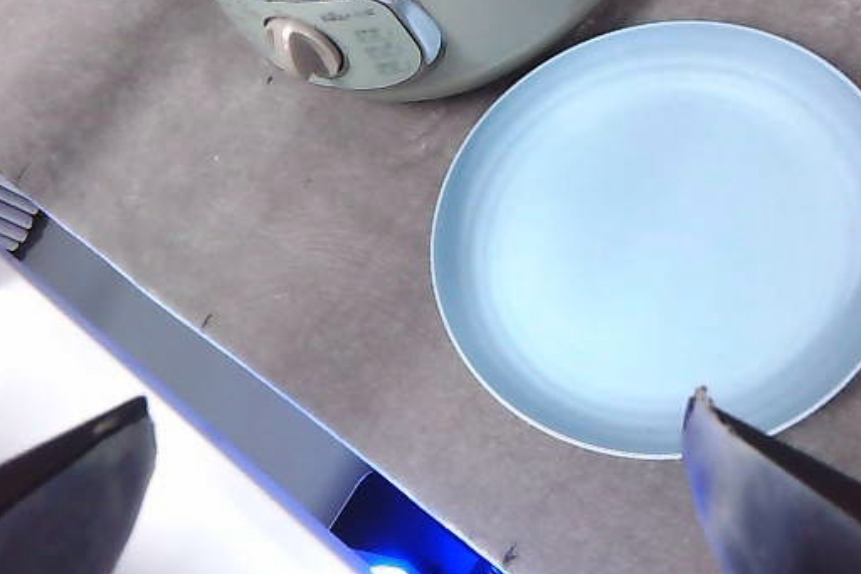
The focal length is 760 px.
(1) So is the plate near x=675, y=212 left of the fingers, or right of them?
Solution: Right
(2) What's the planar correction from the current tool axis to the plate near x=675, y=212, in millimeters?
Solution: Right 116 millimeters, down 28 millimeters
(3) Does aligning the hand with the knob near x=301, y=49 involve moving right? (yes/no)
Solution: No
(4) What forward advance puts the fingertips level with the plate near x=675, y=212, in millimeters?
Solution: 216 millimeters
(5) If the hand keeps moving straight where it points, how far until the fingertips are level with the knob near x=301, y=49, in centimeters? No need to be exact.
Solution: 25 centimeters
